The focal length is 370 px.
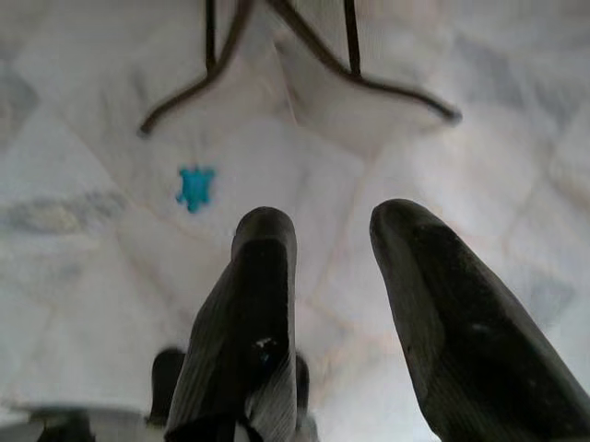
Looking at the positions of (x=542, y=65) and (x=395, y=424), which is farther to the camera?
(x=542, y=65)

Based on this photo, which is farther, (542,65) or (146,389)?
(542,65)

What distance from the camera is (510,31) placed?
0.84 metres

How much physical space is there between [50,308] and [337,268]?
54.9 cm

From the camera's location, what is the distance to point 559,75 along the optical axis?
2.587 ft

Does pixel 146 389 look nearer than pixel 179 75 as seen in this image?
Yes

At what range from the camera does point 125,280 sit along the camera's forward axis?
0.70 metres

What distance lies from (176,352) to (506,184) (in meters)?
0.67

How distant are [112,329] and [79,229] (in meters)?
0.21

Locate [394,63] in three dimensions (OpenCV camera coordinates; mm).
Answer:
(211, -326, 792)

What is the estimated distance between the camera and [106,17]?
90.1 cm

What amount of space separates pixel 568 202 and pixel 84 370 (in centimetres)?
91.8

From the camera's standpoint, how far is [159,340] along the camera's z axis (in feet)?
2.19

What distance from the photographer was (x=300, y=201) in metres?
0.71

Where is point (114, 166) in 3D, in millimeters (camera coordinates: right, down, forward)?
(-371, -106, 774)

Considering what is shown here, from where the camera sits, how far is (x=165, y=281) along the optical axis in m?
0.69

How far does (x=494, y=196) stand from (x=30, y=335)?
898 mm

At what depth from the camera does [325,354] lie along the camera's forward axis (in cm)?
63.8

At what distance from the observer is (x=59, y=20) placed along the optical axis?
0.92 meters

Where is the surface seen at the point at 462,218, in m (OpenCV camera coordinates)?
(0.303, 0.002, 0.675)

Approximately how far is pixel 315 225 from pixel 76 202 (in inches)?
19.25
